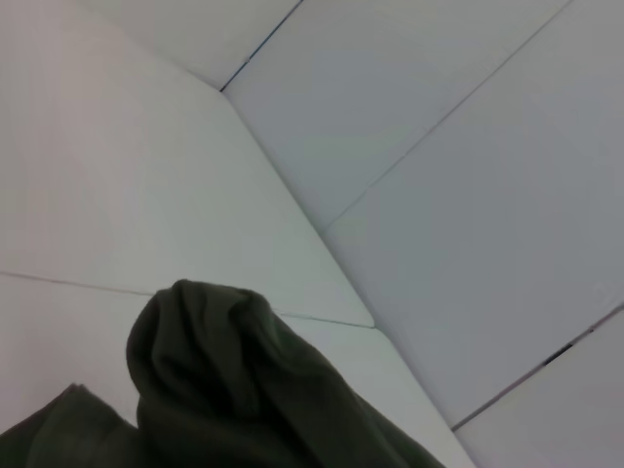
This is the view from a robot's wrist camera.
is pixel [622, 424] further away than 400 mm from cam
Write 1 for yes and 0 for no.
1
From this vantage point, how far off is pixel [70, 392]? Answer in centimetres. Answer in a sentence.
The camera is separated from pixel [70, 392] by 37.5 cm.
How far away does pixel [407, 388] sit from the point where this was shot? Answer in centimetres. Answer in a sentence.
The distance from the camera to pixel [407, 388] is 82.5 cm.
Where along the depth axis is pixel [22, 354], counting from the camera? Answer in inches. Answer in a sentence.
From where the picture was taken, pixel [22, 354] is about 14.9 in away.
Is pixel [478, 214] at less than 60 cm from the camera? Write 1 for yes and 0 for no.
0
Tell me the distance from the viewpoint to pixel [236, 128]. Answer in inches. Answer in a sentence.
The distance between the lens and pixel [236, 128] is 44.1 in.
